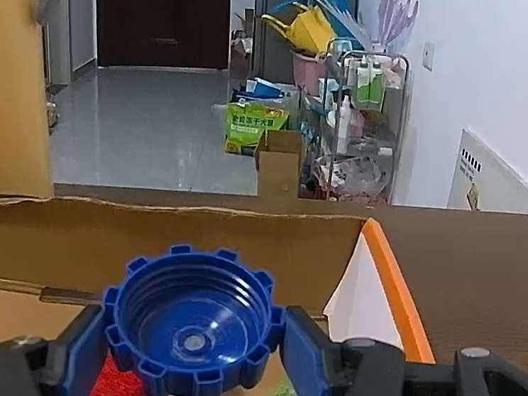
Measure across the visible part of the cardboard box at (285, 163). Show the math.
Real size ≈ 17.0 cm
Edges: (257, 163), (301, 163)
Apparent size = 301 - 257 = 44 px
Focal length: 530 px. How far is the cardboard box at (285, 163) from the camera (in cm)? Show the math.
Distance from the camera = focal length · real size / apparent size = 530 · 17.0 / 44 = 204.8 cm
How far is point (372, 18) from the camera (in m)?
2.286
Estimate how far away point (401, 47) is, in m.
1.855
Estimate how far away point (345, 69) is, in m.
1.787
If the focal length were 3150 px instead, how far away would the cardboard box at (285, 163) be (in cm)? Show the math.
Distance from the camera = focal length · real size / apparent size = 3150 · 17.0 / 44 = 1217.0 cm
